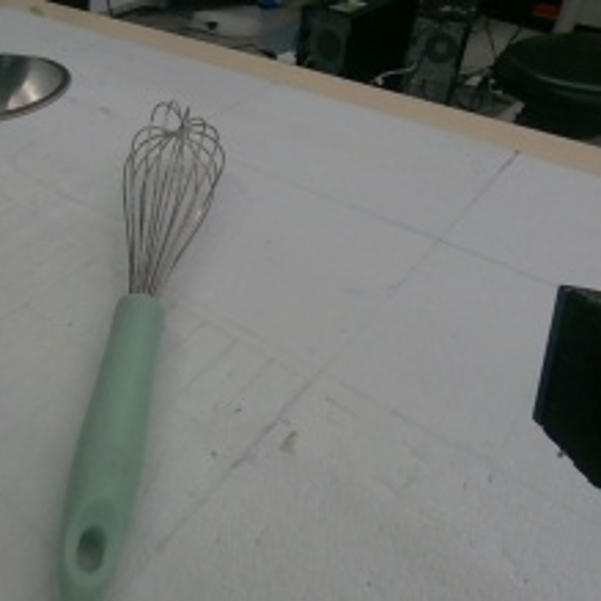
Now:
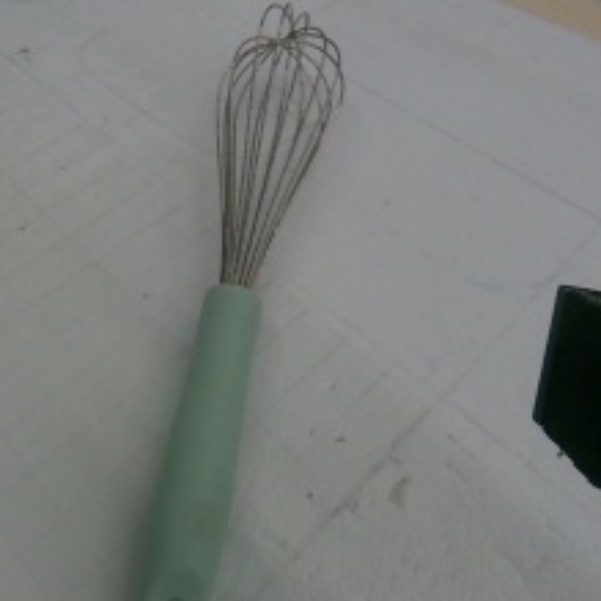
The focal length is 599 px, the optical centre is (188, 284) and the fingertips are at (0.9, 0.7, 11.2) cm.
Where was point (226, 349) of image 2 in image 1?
[133, 338]
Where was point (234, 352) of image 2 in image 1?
[140, 340]
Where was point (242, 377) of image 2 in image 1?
[148, 360]
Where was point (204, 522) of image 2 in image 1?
[116, 462]
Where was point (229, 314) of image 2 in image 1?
[136, 314]
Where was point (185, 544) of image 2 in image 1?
[100, 480]
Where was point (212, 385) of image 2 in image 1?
[122, 365]
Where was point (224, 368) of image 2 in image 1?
[132, 352]
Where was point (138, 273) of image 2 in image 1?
[63, 308]
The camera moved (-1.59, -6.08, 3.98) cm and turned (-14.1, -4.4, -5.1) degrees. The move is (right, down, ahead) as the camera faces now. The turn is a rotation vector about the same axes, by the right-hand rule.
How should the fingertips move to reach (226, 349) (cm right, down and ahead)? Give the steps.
In image 1: (133, 338)
Lens distortion: small
With the camera's turn undone = (133, 338) rotated by (14.1, 4.4, 5.1) degrees = (181, 187)
Parallax in y = 187 - 349 = -162 px
Pixels from centre = 187 - 284 = -97 px
Depth = (focal length · move down - pixels from centre · move ahead) / parallax = (599 · (-6.08) - (-97) · 3.98) / (-162) = (-3641.92 - (-386.06)) / (-162) = -3255.86 / (-162) = 20.1 cm
Right of the camera = (x - centre x) · depth / focal length = (226 - 188) · 20.1 / 599 = 1.3 cm
Down from the camera = (y - centre y) · depth / focal length = (349 - 284) · 20.1 / 599 = 2.2 cm
From the fingertips = (right, down, depth) - fingertips = (1.3, 2.2, 20.1) - (0.9, 0.7, 11.2) = (0.4, 1.5, 8.9) cm
If I closed now, would that point be between the fingertips? no
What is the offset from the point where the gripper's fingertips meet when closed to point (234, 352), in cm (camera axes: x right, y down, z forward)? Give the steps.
In image 1: (140, 340)
Lens distortion: small
With the camera's turn undone = (140, 340) rotated by (14.1, 4.4, 5.1) degrees = (188, 189)
Parallax in y = 189 - 352 = -163 px
Pixels from centre = 189 - 284 = -95 px
Depth = (focal length · move down - pixels from centre · move ahead) / parallax = (599 · (-6.08) - (-95) · 3.98) / (-163) = (-3641.92 - (-378.1)) / (-163) = -3263.82 / (-163) = 20.0 cm
Right of the camera = (x - centre x) · depth / focal length = (234 - 188) · 20.0 / 599 = 1.5 cm
Down from the camera = (y - centre y) · depth / focal length = (352 - 284) · 20.0 / 599 = 2.3 cm
From the fingertips = (right, down, depth) - fingertips = (1.5, 2.3, 20.0) - (0.9, 0.7, 11.2) = (0.6, 1.6, 8.8) cm
If I closed now, would that point be between the fingertips? no
